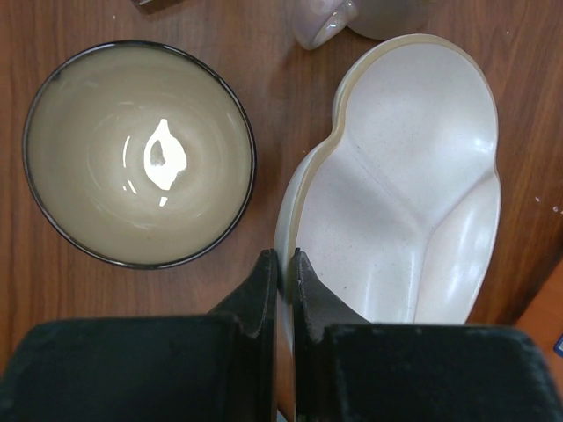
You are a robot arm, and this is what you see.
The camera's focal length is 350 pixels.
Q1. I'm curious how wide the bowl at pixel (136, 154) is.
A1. 127 millimeters

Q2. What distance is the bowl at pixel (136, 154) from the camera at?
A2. 247 millimeters

